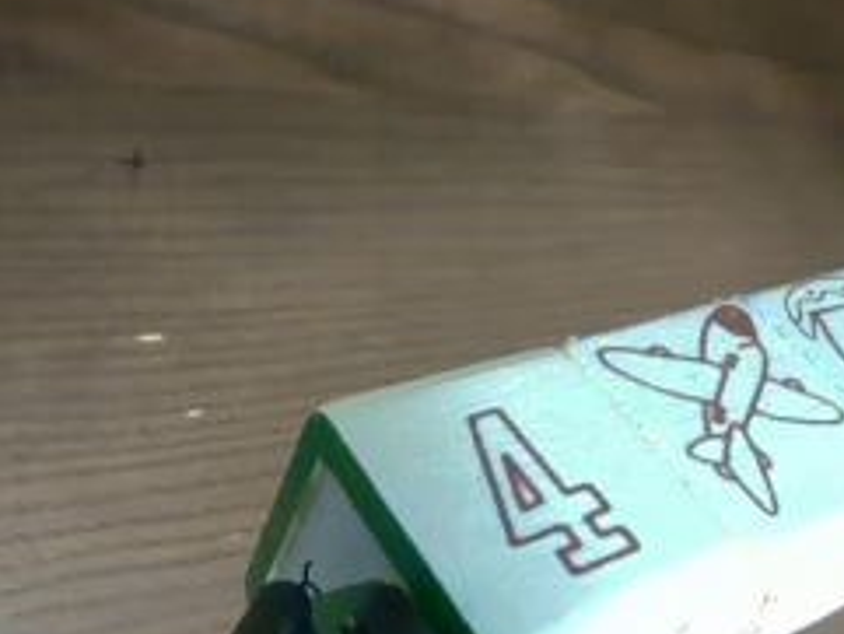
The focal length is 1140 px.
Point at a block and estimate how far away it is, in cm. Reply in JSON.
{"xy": [628, 495], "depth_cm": 10.2}
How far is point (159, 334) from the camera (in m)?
0.229
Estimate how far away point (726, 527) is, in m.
0.103
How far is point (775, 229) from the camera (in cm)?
34.3
